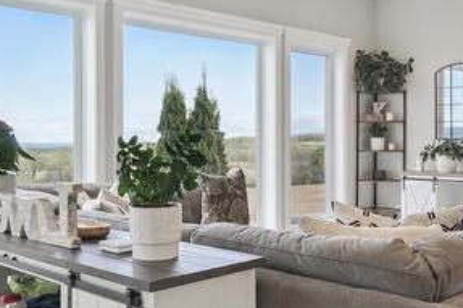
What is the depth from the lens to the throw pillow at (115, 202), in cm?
353.8
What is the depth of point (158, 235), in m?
1.73
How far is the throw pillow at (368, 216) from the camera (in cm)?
246.9
